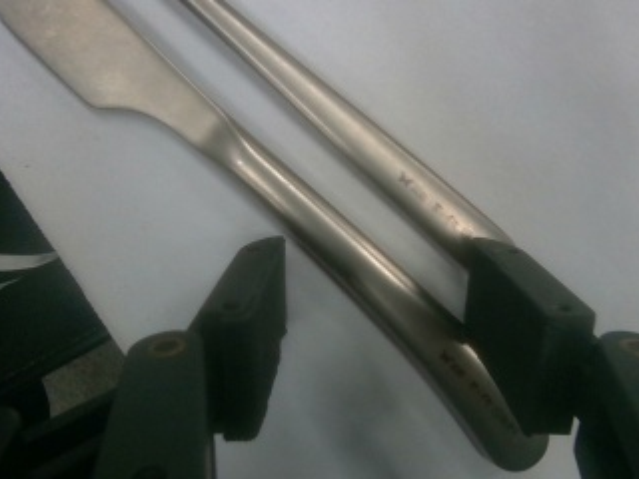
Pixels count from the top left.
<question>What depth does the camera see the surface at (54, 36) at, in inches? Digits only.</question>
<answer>4.1</answer>
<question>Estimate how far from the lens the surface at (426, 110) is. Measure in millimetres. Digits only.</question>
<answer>108</answer>
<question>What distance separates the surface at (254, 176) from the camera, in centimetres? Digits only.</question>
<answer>10.8</answer>
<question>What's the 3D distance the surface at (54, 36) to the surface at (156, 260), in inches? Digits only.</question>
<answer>2.3</answer>
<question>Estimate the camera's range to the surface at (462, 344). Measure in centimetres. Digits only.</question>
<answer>9.6</answer>
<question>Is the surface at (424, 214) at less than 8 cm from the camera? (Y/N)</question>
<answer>N</answer>
